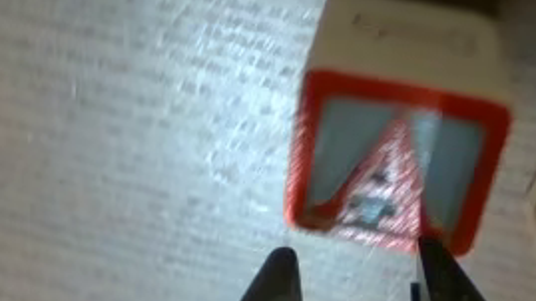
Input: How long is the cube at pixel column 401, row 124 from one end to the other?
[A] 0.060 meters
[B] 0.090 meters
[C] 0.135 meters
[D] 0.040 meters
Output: D
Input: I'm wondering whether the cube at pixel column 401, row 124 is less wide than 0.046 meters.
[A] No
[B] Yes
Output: B
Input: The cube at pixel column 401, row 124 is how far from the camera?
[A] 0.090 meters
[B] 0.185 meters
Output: A
